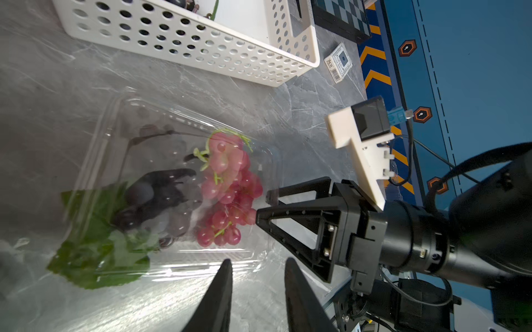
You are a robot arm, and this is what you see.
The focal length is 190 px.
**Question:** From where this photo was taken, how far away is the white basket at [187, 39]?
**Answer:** It's about 18.8 centimeters away.

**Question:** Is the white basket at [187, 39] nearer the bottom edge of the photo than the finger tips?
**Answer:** No.

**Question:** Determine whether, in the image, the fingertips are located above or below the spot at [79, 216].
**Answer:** The fingertips appear below the spot at [79, 216] in the image.

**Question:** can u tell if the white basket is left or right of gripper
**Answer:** Left for the white basket.

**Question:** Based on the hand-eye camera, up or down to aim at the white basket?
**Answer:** Up, as the camera sees it.

